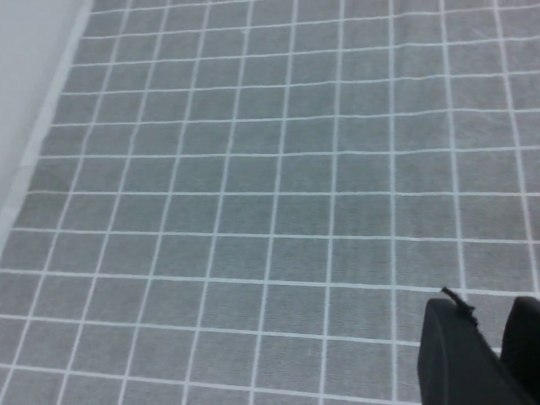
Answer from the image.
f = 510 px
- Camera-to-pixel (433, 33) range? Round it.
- 47 cm
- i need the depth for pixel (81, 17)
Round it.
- 58 cm
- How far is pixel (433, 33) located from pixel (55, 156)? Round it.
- 37 cm
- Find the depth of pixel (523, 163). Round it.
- 39 cm
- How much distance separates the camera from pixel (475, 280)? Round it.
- 35 cm
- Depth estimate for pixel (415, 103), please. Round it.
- 43 cm
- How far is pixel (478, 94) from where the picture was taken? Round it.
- 42 cm
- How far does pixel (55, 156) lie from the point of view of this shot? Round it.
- 49 cm
